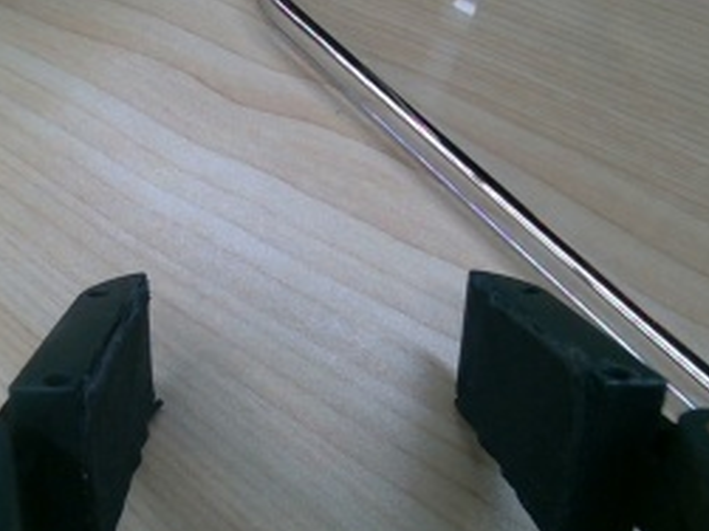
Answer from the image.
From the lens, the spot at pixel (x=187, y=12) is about 157 mm away.
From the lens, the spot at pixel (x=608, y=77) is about 160 mm away.
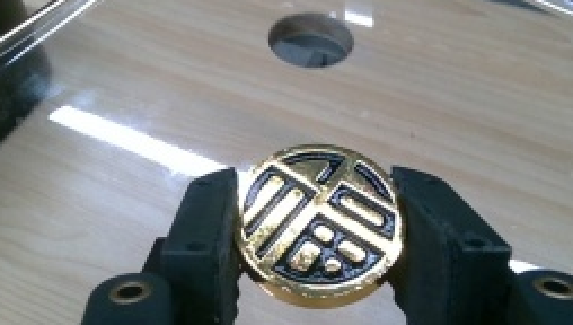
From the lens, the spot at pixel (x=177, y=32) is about 290 mm away.
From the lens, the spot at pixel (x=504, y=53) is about 289 mm away.
